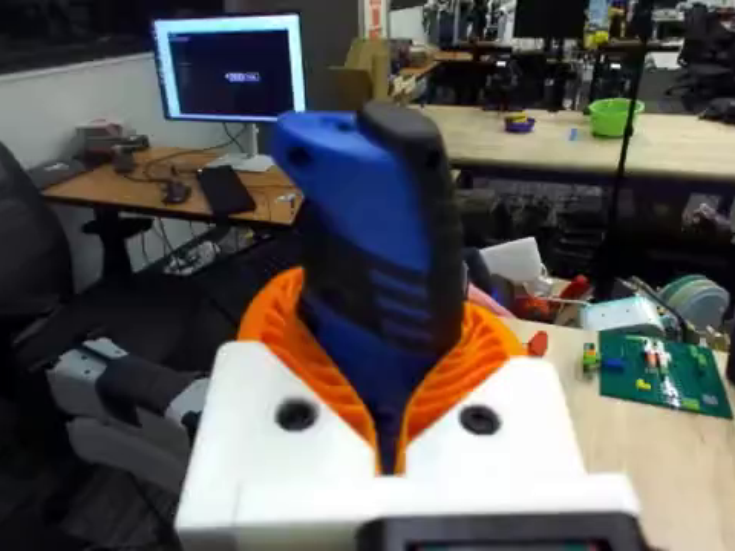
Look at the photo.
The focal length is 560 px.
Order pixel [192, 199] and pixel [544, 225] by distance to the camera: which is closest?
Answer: For pixel [192, 199] versus pixel [544, 225], closer to the camera is pixel [192, 199].
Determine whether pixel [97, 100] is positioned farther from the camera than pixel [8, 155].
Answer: Yes.
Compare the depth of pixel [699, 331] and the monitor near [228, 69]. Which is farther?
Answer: Looking at pixel [699, 331] and the monitor near [228, 69], the one further back is the monitor near [228, 69].
